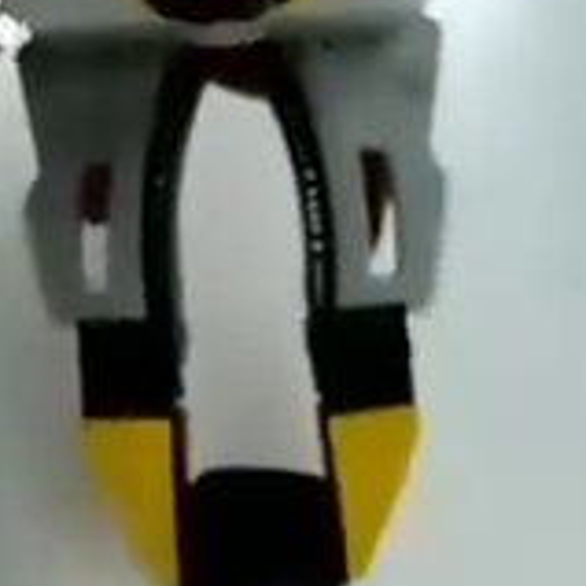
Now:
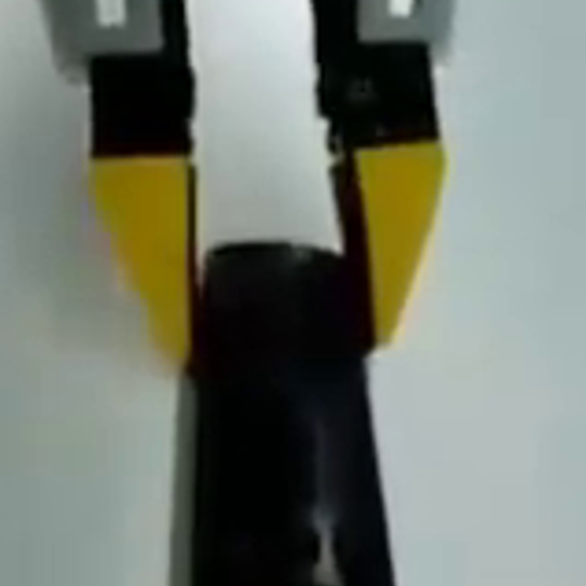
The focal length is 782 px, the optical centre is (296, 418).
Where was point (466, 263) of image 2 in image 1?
out of view
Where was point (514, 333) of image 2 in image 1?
out of view
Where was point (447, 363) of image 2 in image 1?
out of view
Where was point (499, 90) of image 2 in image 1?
out of view
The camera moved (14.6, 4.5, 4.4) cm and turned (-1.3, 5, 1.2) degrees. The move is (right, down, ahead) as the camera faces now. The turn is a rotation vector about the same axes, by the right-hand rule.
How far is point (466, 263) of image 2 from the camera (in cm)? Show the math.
Match in image 1: out of view, so can't triangulate
Depth by eye ≈ 21.6 cm
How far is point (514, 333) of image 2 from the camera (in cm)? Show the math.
Match in image 1: out of view, so can't triangulate
Depth by eye ≈ 20.3 cm
